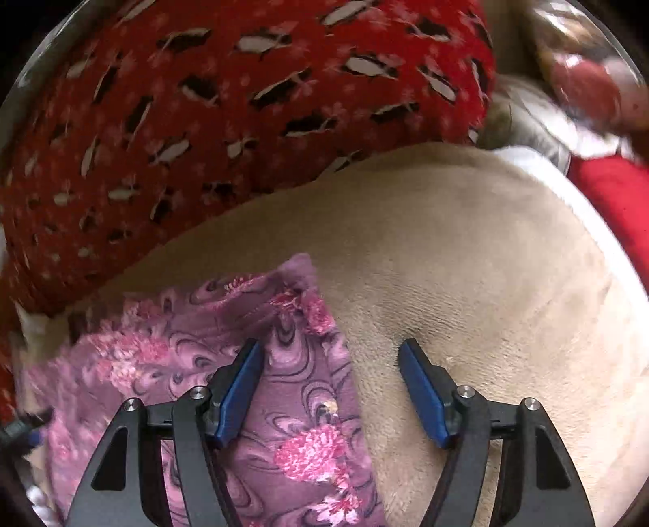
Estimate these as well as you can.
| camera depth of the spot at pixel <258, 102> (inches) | 7.0 |
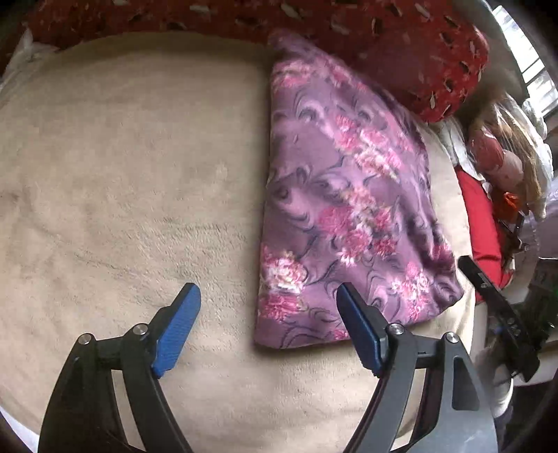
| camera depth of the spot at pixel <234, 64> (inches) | 7.9 |
